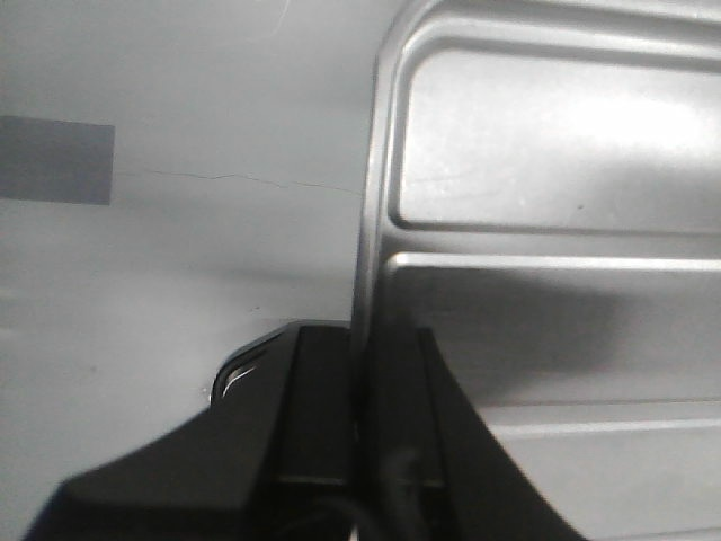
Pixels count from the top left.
From this vantage point, how far off is pixel (648,280) in mm?
=> 134 millimeters
For the log: distance between pixel (313,349) and pixel (215,453) in mm?
=> 40 millimeters
From where this photo was taken, how far away is pixel (313,349) in mm?
=> 105 millimeters
How far does pixel (407,26) sit from pixel (662,460) in mm?
=> 130 millimeters
If I'm looking through this camera, how far away is pixel (407,26) in mm?
=> 110 millimeters
Which is closer to where the photo was taken from, pixel (215,453) or pixel (662,460)?
=> Pixel (215,453)
Report the depth value at pixel (571,436). (Unit: mm)
=> 143 millimeters
